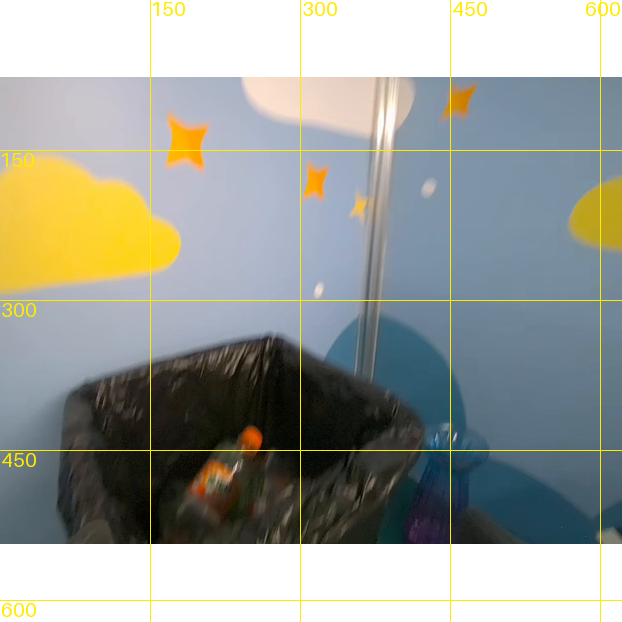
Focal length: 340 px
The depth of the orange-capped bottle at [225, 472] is 439 millimeters.
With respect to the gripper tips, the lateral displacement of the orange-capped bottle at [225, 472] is 67 millimeters left.
